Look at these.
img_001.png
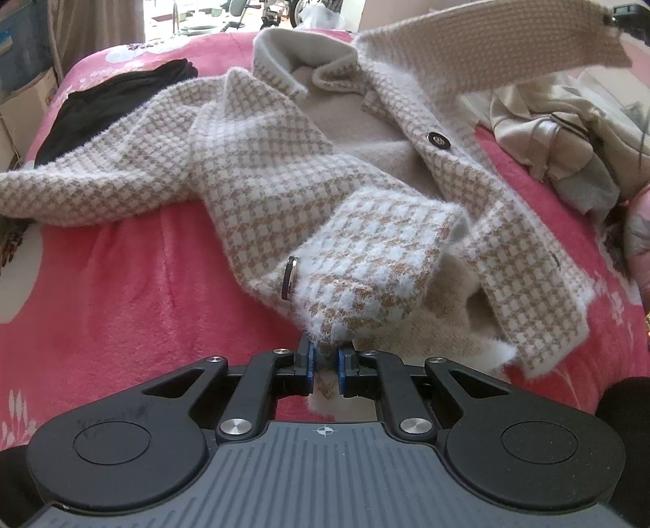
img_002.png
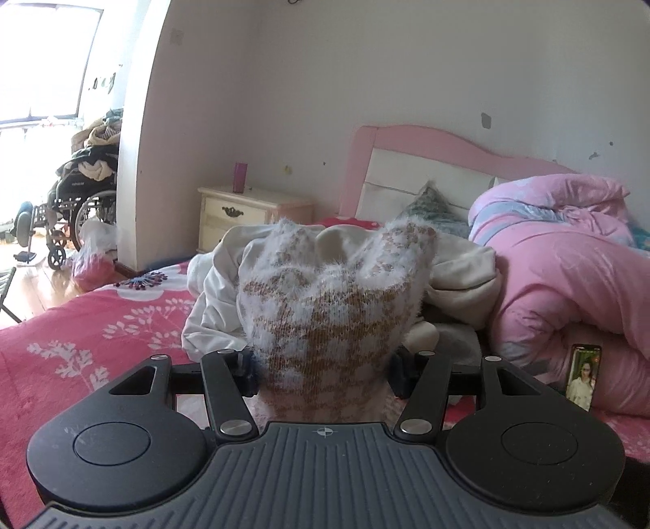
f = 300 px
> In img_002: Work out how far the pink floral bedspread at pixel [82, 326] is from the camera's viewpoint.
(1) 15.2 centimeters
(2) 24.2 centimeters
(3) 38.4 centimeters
3
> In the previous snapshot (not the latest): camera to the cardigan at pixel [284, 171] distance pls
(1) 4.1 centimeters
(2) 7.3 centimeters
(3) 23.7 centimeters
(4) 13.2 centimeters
3
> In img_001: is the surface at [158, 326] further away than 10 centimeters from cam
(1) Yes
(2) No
1
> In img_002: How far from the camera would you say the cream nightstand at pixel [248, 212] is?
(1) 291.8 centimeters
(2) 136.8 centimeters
2
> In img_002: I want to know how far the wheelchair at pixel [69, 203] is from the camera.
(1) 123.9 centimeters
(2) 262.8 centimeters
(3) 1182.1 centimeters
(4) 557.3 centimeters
1
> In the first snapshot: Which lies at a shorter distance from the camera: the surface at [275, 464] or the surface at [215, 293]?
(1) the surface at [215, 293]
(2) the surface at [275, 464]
2
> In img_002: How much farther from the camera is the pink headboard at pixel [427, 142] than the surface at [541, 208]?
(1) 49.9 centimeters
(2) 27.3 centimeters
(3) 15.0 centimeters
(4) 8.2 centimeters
1
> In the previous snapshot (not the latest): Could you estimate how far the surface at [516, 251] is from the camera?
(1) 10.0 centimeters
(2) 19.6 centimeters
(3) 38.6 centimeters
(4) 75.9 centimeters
2
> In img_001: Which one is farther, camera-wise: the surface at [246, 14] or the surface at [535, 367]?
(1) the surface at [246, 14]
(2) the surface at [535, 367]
1
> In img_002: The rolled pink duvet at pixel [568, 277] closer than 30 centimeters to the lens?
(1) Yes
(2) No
2
